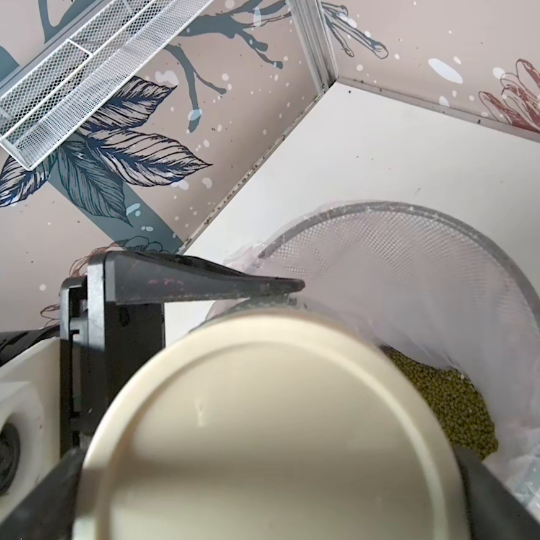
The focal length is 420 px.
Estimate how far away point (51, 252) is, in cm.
68.8
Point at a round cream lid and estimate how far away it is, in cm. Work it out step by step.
Pixel: (270, 487)
Endpoints: (85, 459), (454, 459)
Size in the image = 454 - 85 = 369 px
True size ≈ 7.4 cm
Depth = focal length * true size / size in the image = 420 * 7.4 / 369 = 8.4 cm
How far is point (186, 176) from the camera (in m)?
0.807
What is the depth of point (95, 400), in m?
0.169
